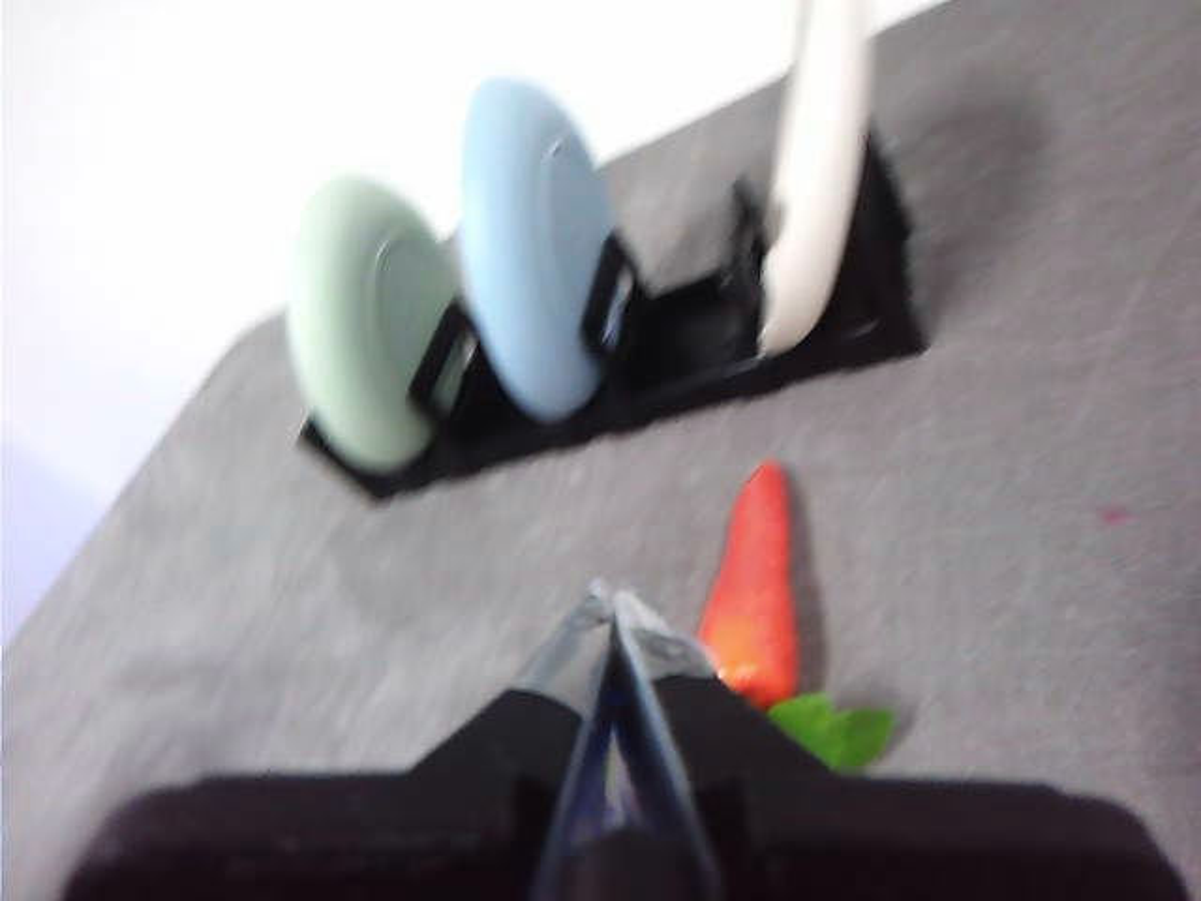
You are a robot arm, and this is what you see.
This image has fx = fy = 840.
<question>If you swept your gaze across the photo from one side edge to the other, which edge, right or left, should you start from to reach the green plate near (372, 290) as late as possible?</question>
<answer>Right</answer>
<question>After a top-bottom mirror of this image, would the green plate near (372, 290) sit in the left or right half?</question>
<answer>Left</answer>
